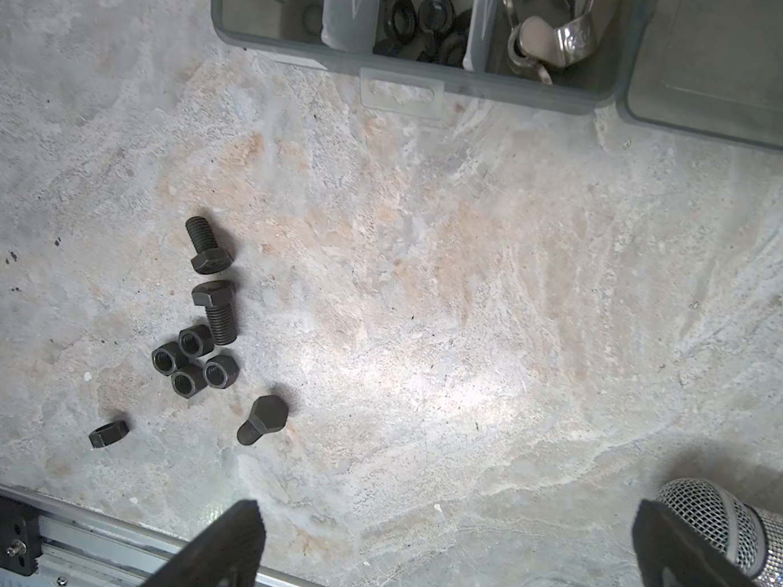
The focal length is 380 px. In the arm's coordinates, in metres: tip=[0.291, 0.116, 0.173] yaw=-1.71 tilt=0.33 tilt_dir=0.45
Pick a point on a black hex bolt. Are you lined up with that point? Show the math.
Black hex bolt: pixel (212, 259)
Going straight down, the gripper lands at: (488, 335)
Offset right in the picture ≈ -0.181 m
Offset up in the picture ≈ 0.046 m
Picture right, in the arm's axes = (cos(yaw), sin(yaw)) = (cos(-1.71), sin(-1.71)) = (-0.139, -0.990)
Picture up, in the arm's axes = (-sin(yaw), cos(yaw)) = (0.990, -0.139)
Move = offset right × picture right + offset up × picture up = -0.181 × (-0.139, -0.990) + 0.046 × (0.990, -0.139) = (0.071, 0.173) m
Target = tip + move = (0.291, 0.116) + (0.071, 0.173) = (0.362, 0.289) m
Length of the move = √(0.071² + 0.173²) = 0.187 m
Lined up (within 0.02 m)? 0.187 ≥ 0.02, so no
